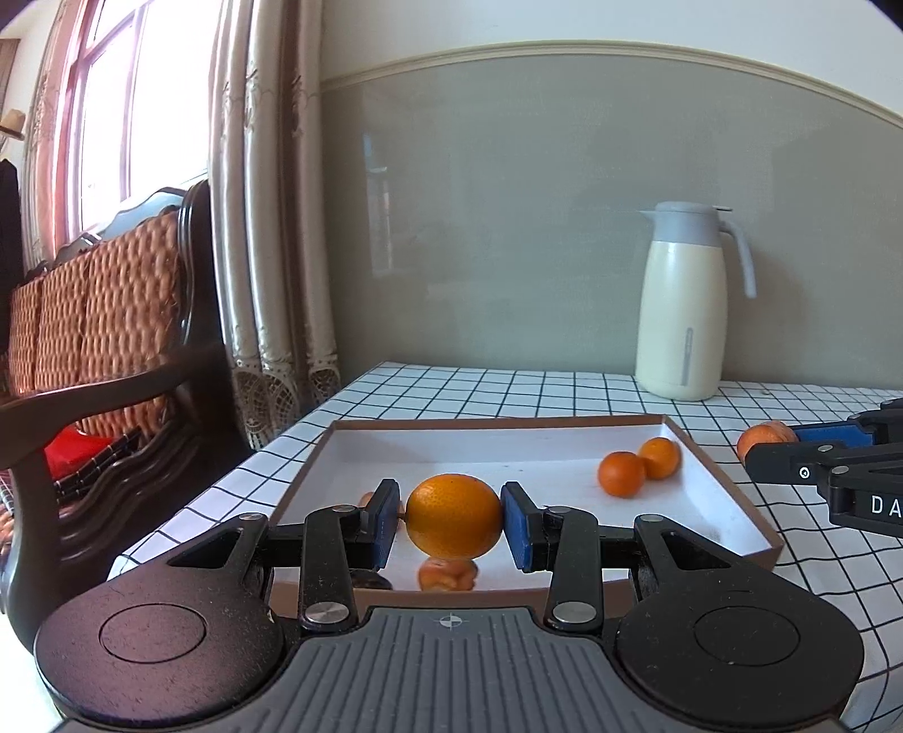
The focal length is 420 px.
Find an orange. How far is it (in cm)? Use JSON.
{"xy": [452, 515], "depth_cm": 13.1}
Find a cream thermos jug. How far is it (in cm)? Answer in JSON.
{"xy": [682, 337], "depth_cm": 49.5}
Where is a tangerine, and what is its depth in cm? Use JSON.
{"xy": [622, 469], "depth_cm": 32.7}
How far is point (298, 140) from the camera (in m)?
0.59
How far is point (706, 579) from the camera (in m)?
0.06
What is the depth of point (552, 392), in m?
0.58
